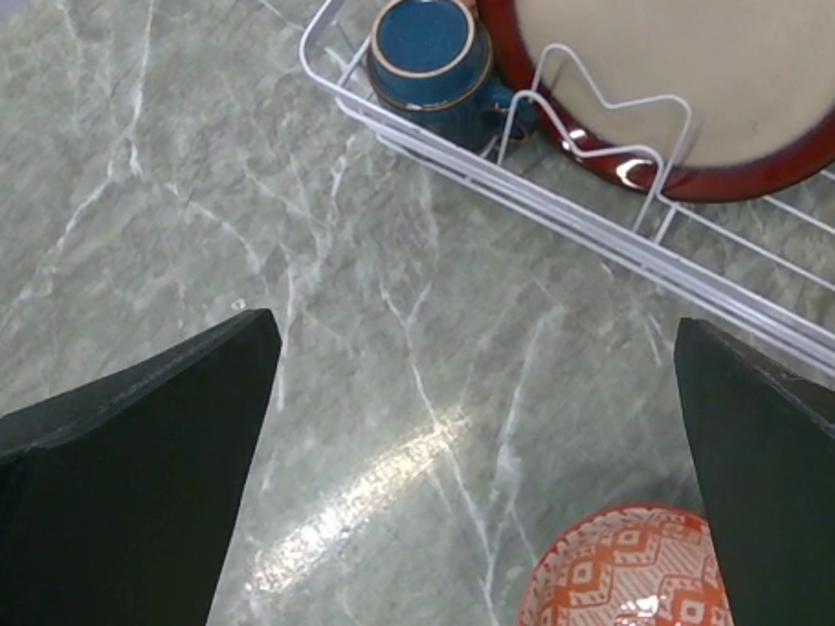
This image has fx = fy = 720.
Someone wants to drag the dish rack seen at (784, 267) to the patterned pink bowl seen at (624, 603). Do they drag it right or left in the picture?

left

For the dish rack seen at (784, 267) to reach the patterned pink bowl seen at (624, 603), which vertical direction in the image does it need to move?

down

